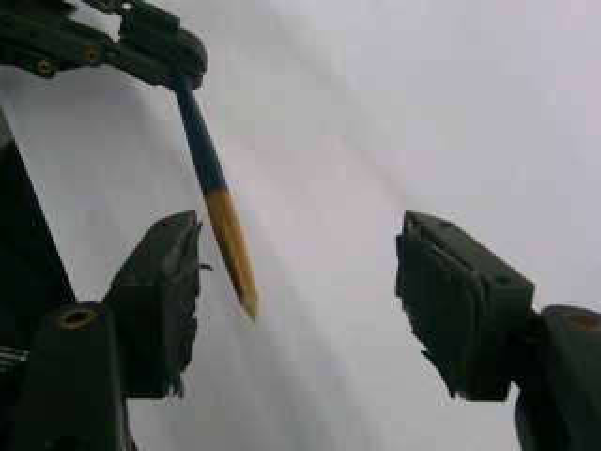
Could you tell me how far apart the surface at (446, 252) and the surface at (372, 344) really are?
17.4 cm
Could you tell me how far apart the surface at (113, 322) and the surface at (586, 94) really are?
30.1 cm
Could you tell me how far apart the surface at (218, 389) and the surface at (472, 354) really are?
20.6 cm
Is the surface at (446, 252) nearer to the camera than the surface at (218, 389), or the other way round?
The surface at (446, 252)
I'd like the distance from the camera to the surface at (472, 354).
7.4 cm
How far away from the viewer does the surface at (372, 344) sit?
24.6 cm
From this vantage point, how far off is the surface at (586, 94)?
26.4 cm
